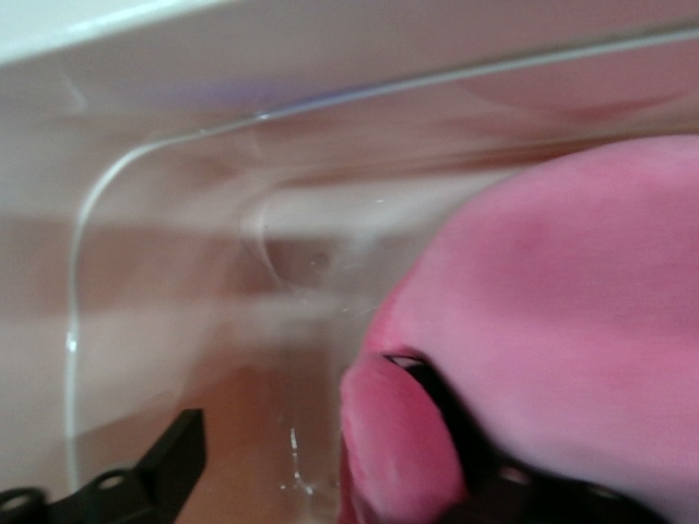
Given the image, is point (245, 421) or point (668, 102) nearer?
point (668, 102)

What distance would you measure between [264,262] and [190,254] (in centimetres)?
3.7

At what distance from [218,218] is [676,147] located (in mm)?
170

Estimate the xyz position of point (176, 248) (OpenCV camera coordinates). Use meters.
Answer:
(-0.075, -0.007, 0.181)

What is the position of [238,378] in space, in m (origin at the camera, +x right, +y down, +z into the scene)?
(-0.056, 0.056, 0.207)

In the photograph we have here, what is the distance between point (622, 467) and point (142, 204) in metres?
0.17

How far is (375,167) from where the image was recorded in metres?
0.18

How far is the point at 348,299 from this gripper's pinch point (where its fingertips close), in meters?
0.06

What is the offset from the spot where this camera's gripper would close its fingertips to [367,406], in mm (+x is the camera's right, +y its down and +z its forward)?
(15, -22, -53)

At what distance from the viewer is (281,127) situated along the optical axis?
0.14 meters

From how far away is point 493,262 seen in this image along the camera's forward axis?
0.395ft

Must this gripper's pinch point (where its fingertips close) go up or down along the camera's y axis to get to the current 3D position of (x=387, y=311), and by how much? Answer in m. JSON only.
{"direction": "up", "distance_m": 0.044}

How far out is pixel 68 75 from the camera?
102 mm

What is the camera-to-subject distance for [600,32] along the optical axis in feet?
0.30

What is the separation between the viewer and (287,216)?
0.673ft

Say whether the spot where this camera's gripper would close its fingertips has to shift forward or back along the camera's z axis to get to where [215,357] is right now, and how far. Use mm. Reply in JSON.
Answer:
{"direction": "forward", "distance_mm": 36}

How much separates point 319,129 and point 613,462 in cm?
12.3

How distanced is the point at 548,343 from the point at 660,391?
2.5 cm

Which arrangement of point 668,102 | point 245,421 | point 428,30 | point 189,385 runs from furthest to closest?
point 245,421, point 189,385, point 668,102, point 428,30

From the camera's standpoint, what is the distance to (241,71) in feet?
0.34

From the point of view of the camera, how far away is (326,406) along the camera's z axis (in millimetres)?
211

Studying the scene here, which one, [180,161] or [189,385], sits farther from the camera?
[189,385]

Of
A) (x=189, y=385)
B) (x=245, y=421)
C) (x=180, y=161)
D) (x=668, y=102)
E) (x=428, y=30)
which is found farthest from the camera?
(x=245, y=421)

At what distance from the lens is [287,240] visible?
207 mm

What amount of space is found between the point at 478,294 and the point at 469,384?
2.5cm

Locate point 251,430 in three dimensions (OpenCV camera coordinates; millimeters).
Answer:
(-50, 83, 210)
